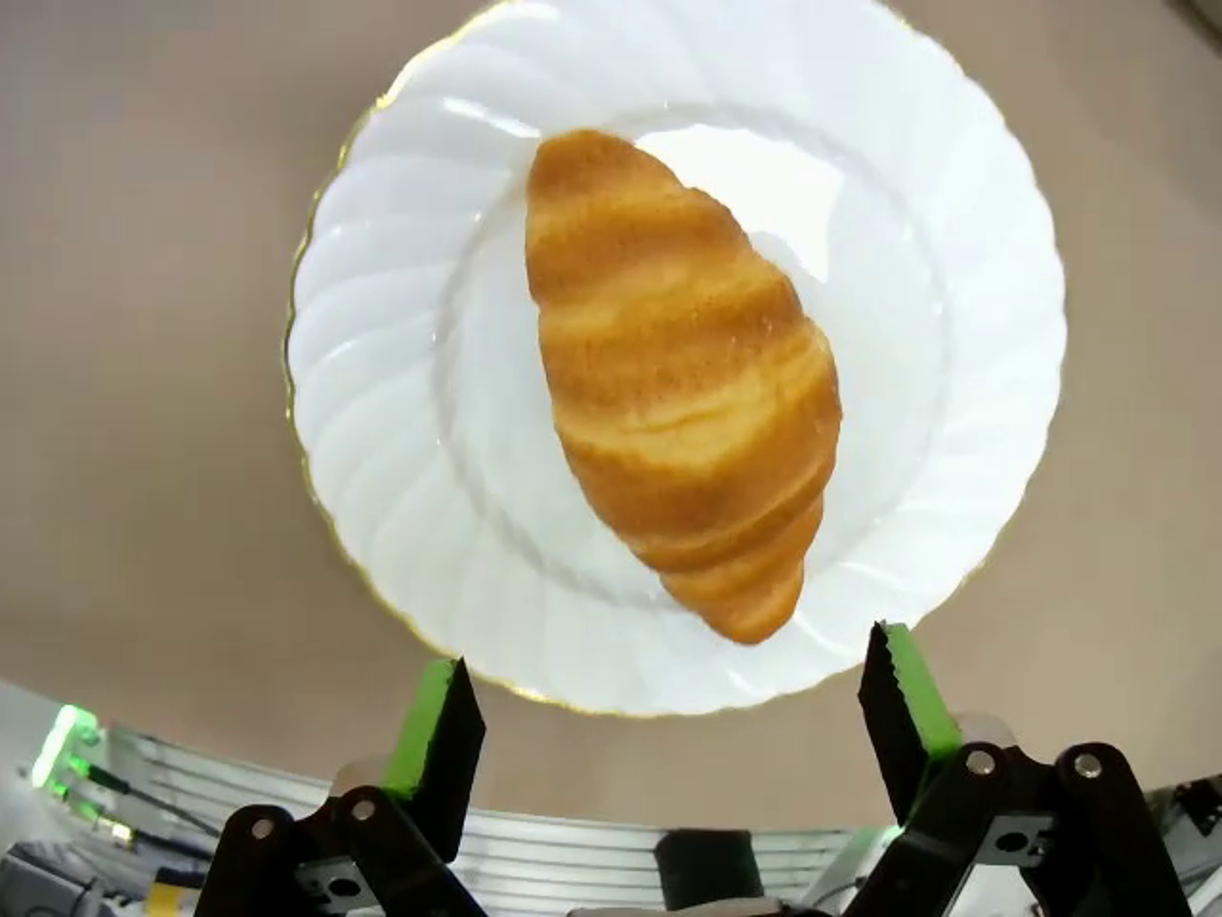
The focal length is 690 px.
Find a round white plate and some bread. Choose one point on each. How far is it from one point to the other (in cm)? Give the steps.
Round white plate: at (867, 167), depth ~ 15.9 cm
Bread: at (690, 371), depth ~ 14.4 cm
Difference in the image plane ~ 7.6 cm
Depth difference = 15.9 - 14.4 = 1.5 cm
Distance = sqrt(difference in the image plane**2 + depth difference**2) = sqrt(7.6**2 + 1.5**2) = 7.7 cm
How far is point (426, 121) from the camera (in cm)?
14.4
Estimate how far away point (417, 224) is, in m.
0.157
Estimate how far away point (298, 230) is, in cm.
16.5
